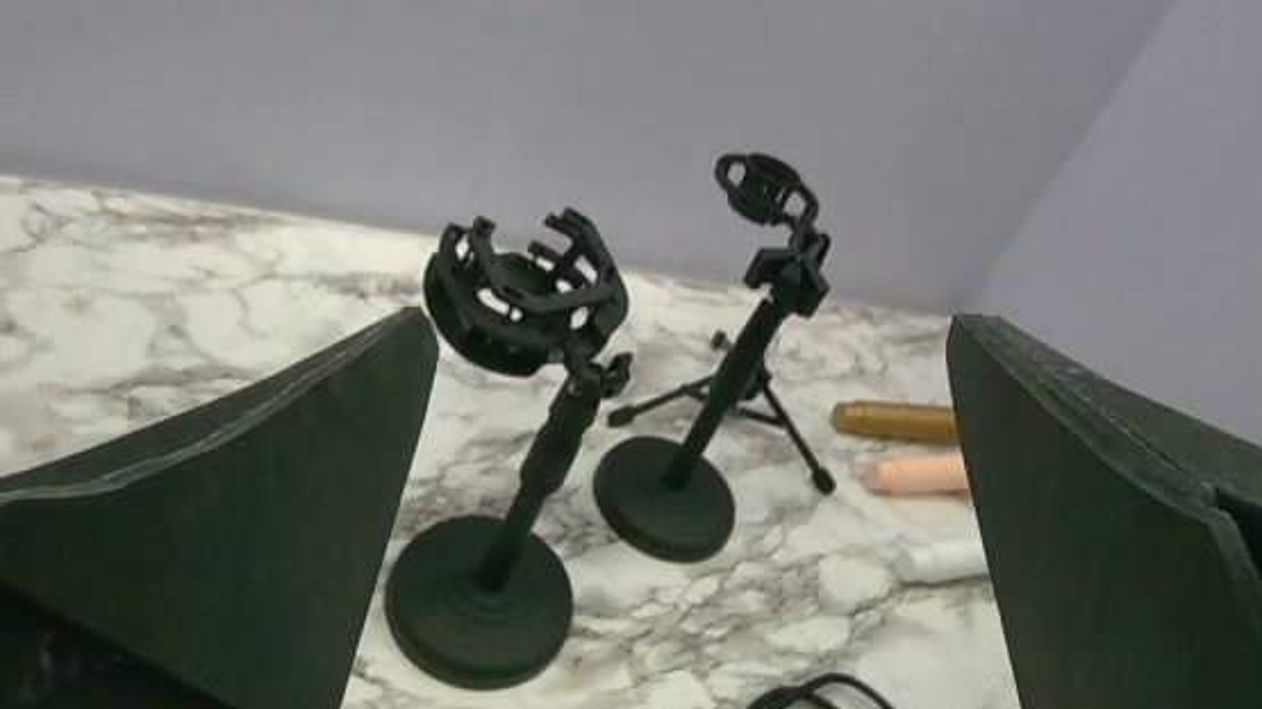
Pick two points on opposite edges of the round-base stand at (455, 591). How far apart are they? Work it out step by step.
Real size: about 10.6 cm
Edge pixels: (396, 562), (561, 644)
Size in the image = sqrt((561 - 396)^2 + (644 - 562)^2) = 184 px
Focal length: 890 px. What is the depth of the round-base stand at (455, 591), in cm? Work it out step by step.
Distance = focal length * real size / size in the image = 890 * 10.6 / 184 = 51.3 cm
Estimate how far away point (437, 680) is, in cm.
47.3
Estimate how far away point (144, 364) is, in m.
0.559
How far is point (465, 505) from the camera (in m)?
0.579
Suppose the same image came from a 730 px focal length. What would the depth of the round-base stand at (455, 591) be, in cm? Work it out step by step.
Distance = focal length * real size / size in the image = 730 * 10.6 / 184 = 42.1 cm
